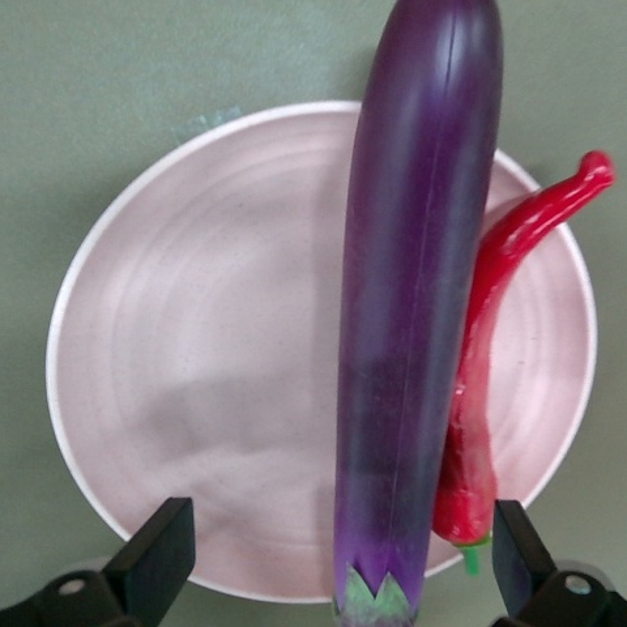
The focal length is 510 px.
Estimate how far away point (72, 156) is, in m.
0.165
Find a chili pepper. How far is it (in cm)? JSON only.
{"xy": [465, 499], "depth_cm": 19.9}
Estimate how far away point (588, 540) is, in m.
0.273
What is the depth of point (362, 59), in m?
0.176
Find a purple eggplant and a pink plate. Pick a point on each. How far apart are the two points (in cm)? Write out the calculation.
Purple eggplant: at (427, 129), depth ≈ 12.6 cm
Pink plate: at (195, 332), depth ≈ 18.8 cm
Gap in the image plane ≈ 9.6 cm
Depth gap = 18.8 - 12.6 = 6.2 cm
Total distance = sqrt(gap in the image plane^2 + depth gap^2) = sqrt(9.6^2 + 6.2^2) = 11.4 cm
